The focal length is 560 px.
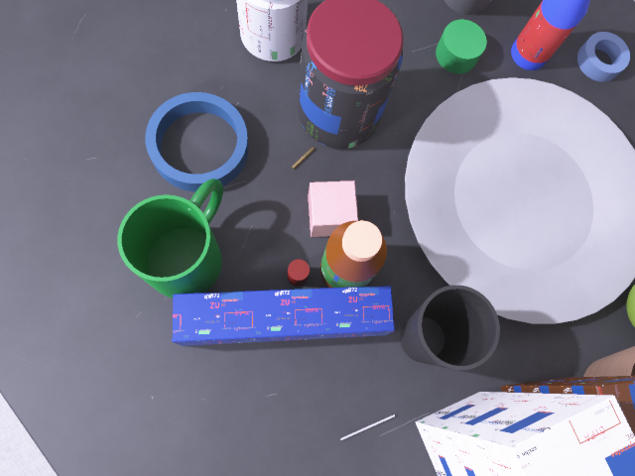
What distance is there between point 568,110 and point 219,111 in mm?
368

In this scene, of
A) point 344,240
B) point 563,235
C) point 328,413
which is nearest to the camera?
point 344,240

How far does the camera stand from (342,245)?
1.460ft

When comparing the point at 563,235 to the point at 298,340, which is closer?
the point at 298,340

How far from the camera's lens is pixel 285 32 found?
21.55 inches

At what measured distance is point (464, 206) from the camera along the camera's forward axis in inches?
22.33

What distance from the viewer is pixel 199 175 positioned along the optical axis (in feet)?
1.761

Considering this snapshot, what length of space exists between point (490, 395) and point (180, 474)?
0.277 meters

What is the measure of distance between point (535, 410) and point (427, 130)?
30.9 centimetres

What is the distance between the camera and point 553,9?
0.532 metres

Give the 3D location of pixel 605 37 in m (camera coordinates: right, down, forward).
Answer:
(0.325, -0.227, 0.614)

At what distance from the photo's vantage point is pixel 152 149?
540 mm

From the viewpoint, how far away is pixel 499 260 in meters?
0.555

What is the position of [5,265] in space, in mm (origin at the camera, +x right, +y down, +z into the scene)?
(-281, 25, 528)

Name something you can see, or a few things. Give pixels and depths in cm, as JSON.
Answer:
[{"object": "cap", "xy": [298, 272], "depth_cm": 51.1}, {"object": "jar", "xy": [347, 69], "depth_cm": 44.7}, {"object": "mug", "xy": [174, 241], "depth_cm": 53.9}]

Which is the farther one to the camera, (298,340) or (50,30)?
(50,30)

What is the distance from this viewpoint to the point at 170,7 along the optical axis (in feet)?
1.992

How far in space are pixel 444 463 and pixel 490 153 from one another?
1.028ft
